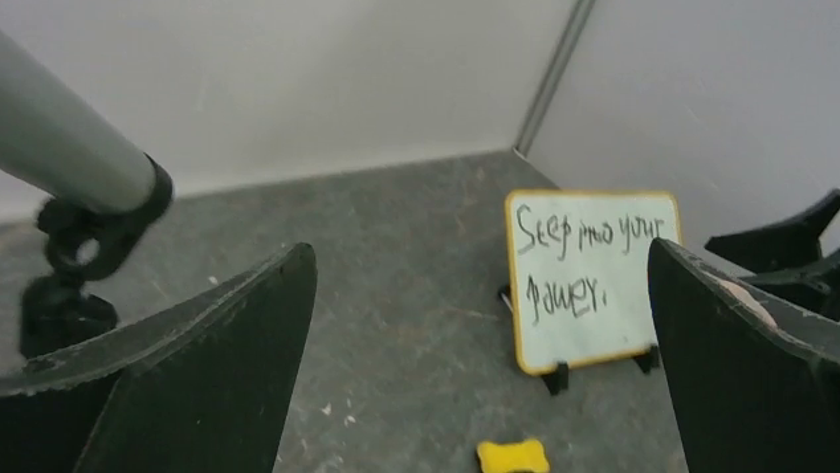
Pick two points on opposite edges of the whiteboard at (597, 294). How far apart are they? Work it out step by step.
Actual size ~ 20.9 cm
Opposite edges: (590, 193), (602, 361)
Size in pixels = sqrt((602 - 590)**2 + (361 - 193)**2) = 168 px
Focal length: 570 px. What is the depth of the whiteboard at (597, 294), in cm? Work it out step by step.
Distance from the camera = focal length * actual size / size in pixels = 570 * 20.9 / 168 = 70.9 cm
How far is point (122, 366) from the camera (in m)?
0.073
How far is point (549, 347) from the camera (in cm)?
66.6
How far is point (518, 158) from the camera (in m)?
1.117
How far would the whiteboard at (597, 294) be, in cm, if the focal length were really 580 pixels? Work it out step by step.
Distance from the camera = focal length * actual size / size in pixels = 580 * 20.9 / 168 = 72.2 cm
